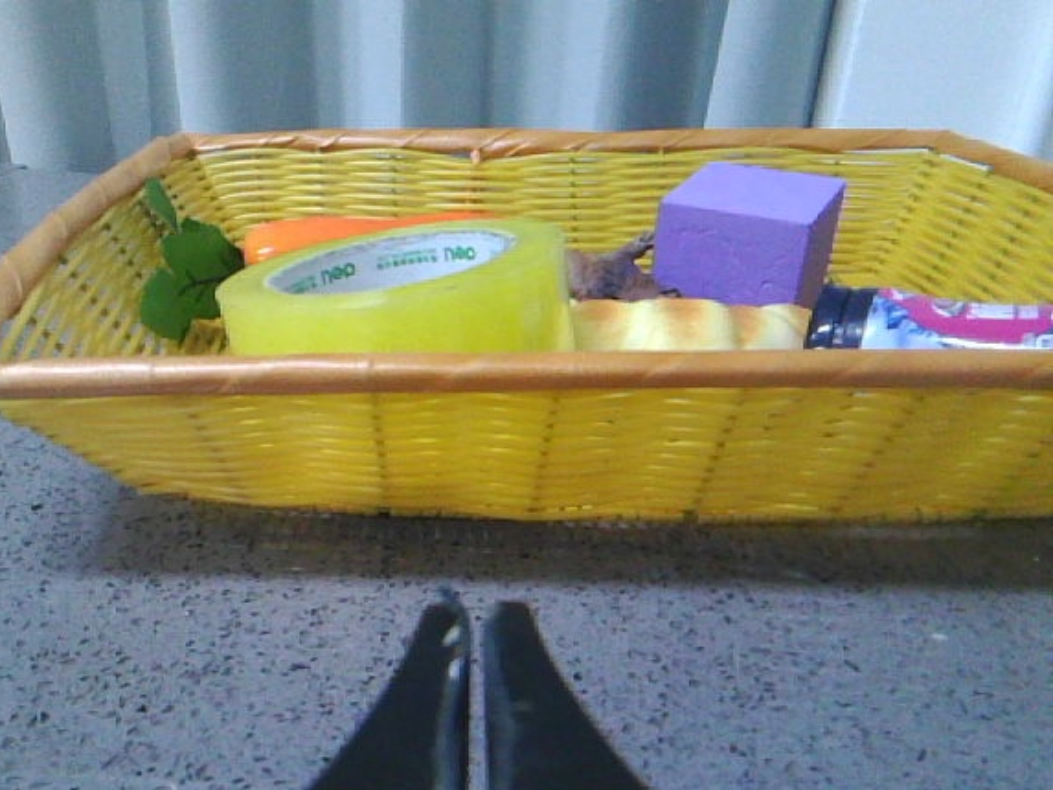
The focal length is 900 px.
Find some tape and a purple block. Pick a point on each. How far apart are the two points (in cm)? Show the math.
Tape: at (454, 285), depth ≈ 25.1 cm
Purple block: at (745, 230), depth ≈ 35.7 cm
Difference in the image plane ≈ 11.9 cm
Depth difference = 35.7 - 25.1 = 10.6 cm
Distance = √(difference in the image plane² + depth difference²) = √(11.9² + 10.6²) = 15.9 cm
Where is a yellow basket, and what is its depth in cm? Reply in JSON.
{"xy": [651, 436], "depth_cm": 23.2}
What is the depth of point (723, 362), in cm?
21.1
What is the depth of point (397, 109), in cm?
62.4
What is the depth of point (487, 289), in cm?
25.3
